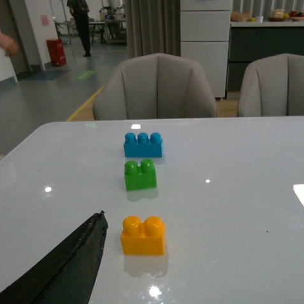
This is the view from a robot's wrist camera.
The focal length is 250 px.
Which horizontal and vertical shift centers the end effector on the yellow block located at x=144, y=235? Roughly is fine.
left: 6cm, down: 21cm
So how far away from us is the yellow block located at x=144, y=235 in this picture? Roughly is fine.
37cm
